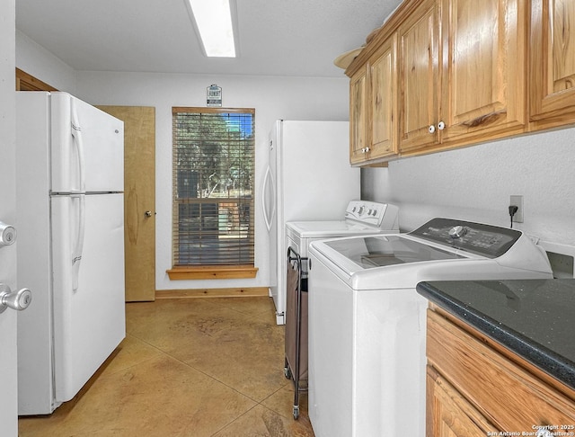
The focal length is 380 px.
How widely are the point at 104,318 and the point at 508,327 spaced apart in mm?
2447

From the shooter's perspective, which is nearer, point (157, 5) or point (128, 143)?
point (157, 5)

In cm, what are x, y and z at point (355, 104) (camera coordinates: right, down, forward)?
(48, -81, 270)

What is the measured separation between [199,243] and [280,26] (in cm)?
243

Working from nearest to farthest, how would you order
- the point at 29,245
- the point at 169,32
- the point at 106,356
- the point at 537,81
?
the point at 537,81
the point at 29,245
the point at 106,356
the point at 169,32

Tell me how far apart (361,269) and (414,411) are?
498 millimetres

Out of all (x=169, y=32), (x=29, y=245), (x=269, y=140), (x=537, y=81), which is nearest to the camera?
(x=537, y=81)

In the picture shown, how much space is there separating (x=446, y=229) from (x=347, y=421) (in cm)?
105

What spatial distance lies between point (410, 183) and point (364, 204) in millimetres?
448

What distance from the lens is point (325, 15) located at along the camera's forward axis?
9.21 ft

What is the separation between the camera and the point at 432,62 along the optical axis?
159cm

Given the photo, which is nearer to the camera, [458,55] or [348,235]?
[458,55]

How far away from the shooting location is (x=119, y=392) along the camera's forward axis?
2.30 metres

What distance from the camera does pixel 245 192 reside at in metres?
4.36

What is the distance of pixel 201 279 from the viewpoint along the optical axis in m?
4.32

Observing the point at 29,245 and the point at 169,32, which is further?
the point at 169,32

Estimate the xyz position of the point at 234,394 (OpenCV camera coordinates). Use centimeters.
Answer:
(-31, 105, 227)

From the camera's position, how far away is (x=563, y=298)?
87 cm

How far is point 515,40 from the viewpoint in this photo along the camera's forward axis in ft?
3.67

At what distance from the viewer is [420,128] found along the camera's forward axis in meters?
1.71

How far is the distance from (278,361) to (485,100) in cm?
214

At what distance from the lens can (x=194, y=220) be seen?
4.31 metres

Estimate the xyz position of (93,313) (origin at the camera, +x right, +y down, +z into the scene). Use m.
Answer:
(-1.18, 0.58, 2.32)
